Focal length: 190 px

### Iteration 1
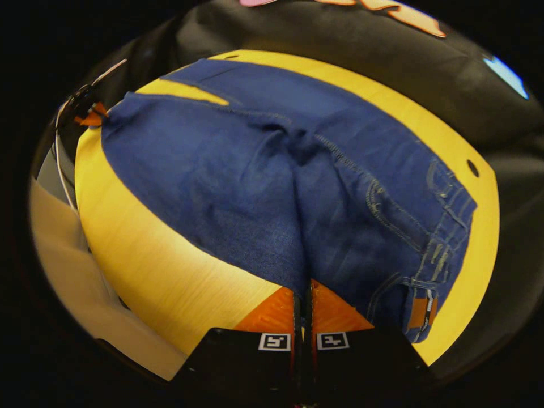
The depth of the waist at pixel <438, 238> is 158 mm.

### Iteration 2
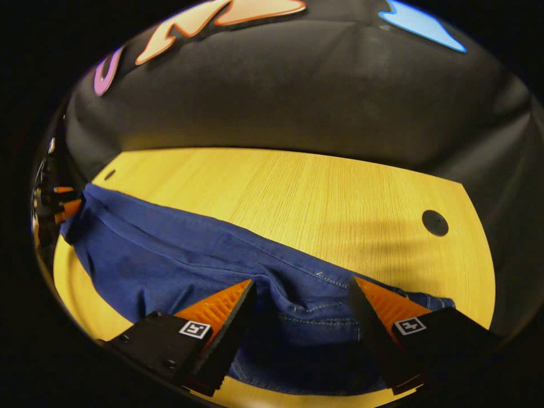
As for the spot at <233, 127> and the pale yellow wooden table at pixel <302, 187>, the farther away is the spot at <233, 127>.
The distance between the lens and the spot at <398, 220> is 211 mm.

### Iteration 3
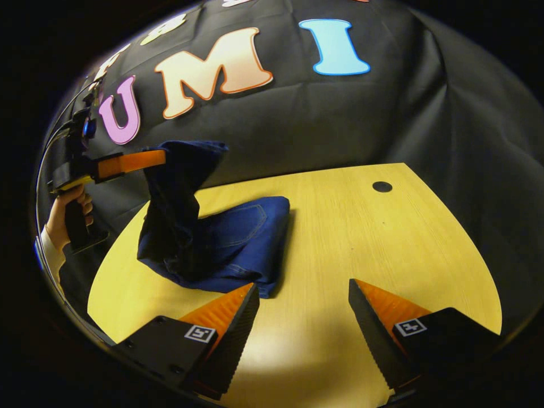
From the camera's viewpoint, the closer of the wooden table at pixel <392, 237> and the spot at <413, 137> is the wooden table at pixel <392, 237>.
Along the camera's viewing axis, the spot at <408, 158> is 488 mm out.
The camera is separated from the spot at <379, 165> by 517 mm.
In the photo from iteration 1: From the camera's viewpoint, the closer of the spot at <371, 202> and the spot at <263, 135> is the spot at <371, 202>.
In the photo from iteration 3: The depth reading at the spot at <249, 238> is 315 mm.
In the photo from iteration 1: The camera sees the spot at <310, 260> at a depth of 170 mm.
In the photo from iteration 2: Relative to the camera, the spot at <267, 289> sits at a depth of 163 mm.
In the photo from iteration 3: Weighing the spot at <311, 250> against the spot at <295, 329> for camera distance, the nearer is the spot at <295, 329>.
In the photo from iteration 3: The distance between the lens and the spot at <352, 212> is 386 mm.
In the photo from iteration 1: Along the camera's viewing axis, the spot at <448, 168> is 195 mm out.
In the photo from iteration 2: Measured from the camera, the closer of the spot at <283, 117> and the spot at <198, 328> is the spot at <198, 328>.
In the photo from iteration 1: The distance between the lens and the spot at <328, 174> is 199 mm.
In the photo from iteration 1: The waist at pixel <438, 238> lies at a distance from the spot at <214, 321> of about 300 mm.
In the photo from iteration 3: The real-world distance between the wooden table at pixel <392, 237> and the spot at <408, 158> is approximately 404 mm.
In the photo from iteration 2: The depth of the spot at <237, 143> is 373 mm.
